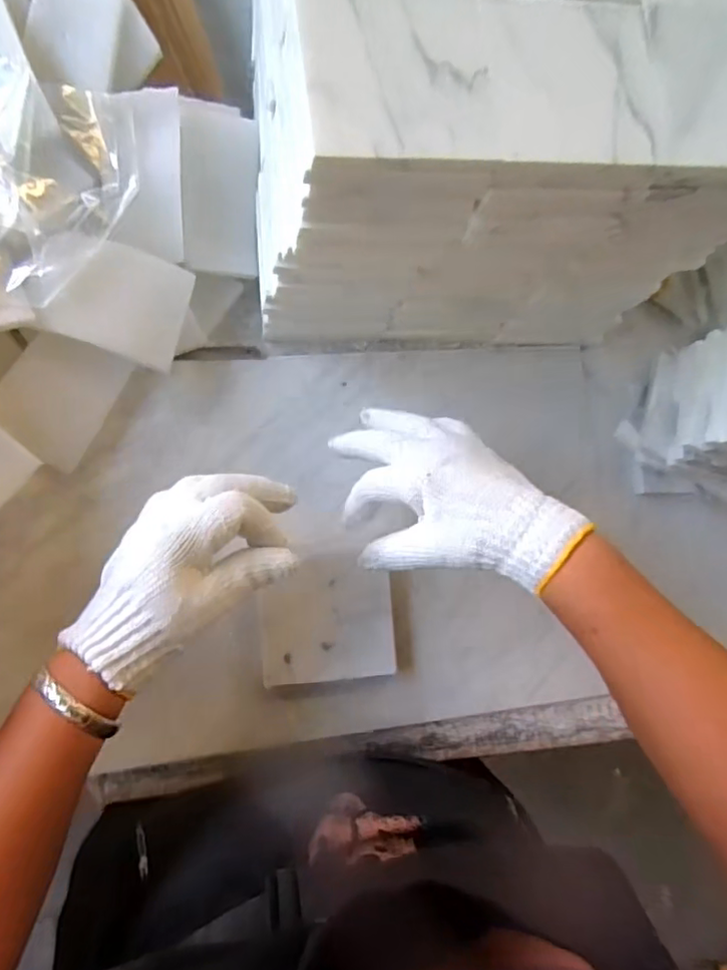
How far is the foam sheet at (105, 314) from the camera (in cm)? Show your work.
Opposite edges: (36, 315), (172, 364)
Physical span ≈ 10.3 cm
Span in pixels = √((172 - 36)² + (364 - 315)²) = 145 px
Focal length ≈ 610 px
Depth = focal length × physical span / span in pixels = 610 × 10.3 / 145 = 43.3 cm
